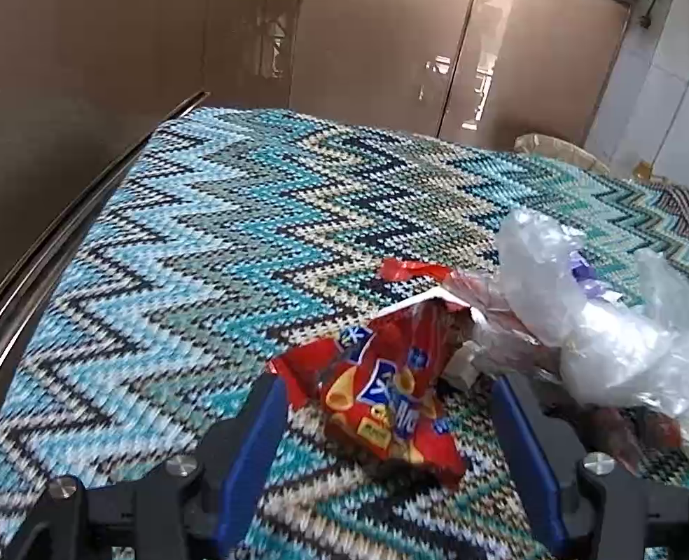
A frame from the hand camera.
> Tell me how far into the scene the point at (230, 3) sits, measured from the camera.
556 millimeters.
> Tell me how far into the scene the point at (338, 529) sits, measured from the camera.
148 millimeters.
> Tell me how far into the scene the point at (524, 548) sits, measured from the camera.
143 millimeters.
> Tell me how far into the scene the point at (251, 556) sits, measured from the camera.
135 millimeters.
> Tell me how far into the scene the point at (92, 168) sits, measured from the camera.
357 millimeters.
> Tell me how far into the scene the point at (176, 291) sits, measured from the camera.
227 millimeters.
